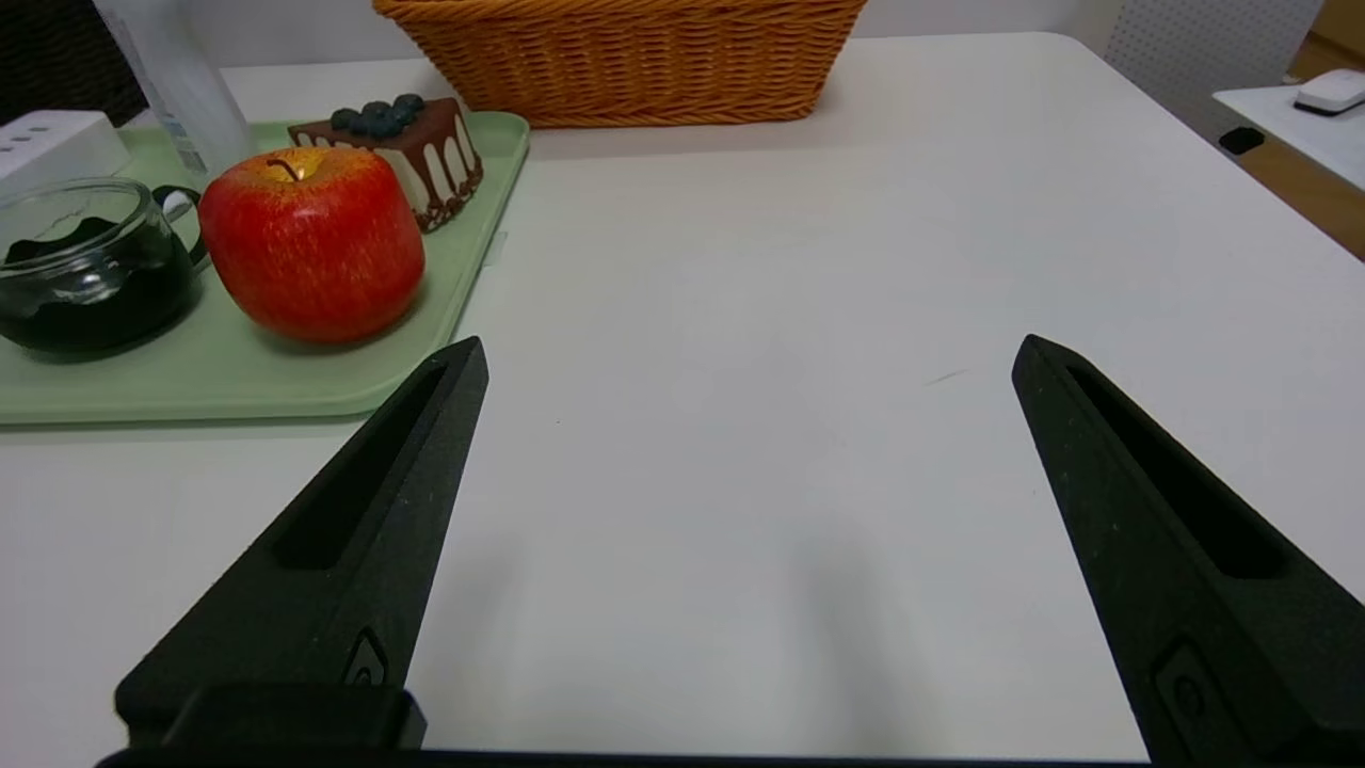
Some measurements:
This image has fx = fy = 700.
1. check: width of the apple at (305, 214) < 5cm?
No.
2. the cake at (414, 131) or the green tray at (215, 369) nearer to camera
The green tray.
3. In this picture, how far from the camera is the apple at (305, 214) (cm)?
24.5cm.
4. depth of the dark brown basket at (64, 67)
(in cm)
48.0cm.
